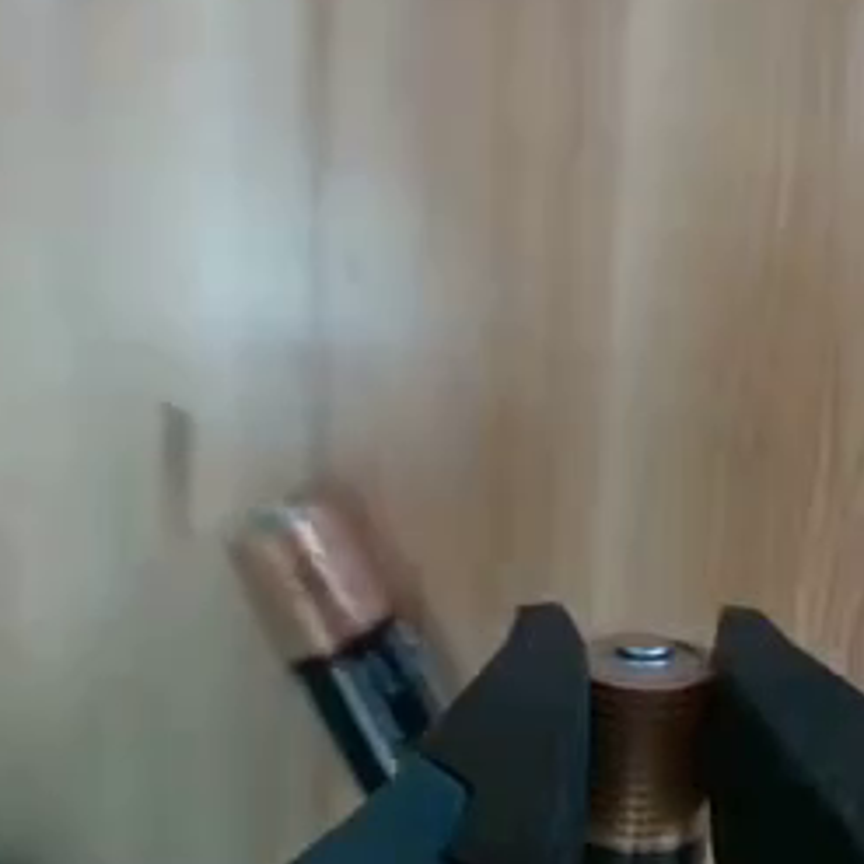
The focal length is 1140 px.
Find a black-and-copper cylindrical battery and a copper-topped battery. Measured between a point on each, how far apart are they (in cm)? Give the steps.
Black-and-copper cylindrical battery: pixel (641, 862), depth ≈ 9.2 cm
Copper-topped battery: pixel (648, 669), depth ≈ 9.4 cm
Offset across the image ≈ 1.5 cm
Depth offset = 9.4 - 9.2 = 0.2 cm
Distance = √(offset across the image² + depth offset²) = √(1.5² + 0.2²) = 1.5 cm
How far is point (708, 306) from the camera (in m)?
0.130
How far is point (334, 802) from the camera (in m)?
0.143
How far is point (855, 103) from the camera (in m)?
0.125
